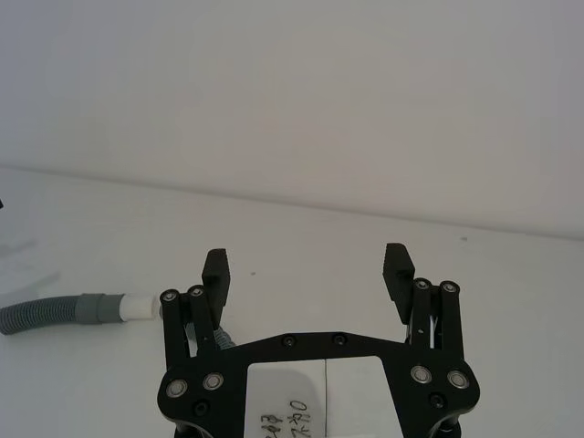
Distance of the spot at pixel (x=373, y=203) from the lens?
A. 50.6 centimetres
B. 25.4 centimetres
A
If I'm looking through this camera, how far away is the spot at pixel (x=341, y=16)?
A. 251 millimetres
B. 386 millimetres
B
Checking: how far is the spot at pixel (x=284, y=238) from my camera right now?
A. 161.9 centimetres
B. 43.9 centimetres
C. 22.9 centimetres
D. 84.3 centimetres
B
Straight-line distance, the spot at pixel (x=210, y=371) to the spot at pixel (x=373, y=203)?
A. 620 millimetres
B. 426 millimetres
B
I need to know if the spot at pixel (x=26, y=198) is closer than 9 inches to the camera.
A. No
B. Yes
A
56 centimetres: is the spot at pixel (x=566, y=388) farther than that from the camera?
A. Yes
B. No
B
